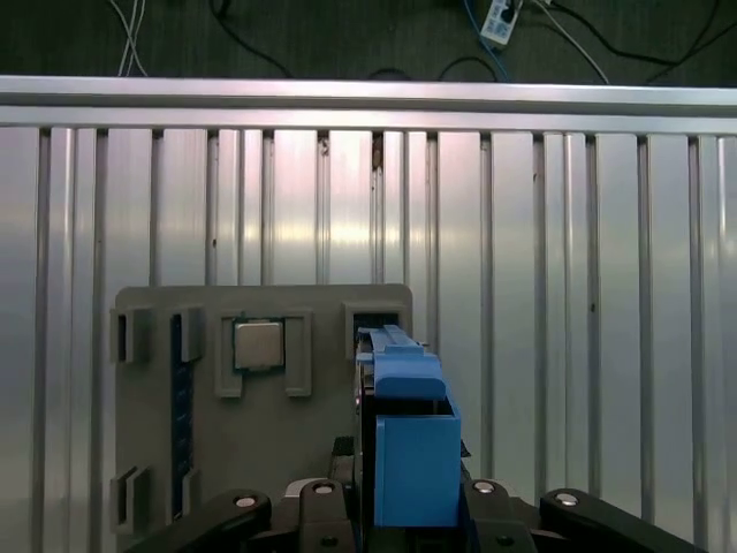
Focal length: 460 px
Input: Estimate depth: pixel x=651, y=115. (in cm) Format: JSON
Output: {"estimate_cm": 34.5}
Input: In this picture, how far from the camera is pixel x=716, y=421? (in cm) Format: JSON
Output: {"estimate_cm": 33.7}
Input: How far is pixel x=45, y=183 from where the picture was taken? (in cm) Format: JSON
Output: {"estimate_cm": 32.9}
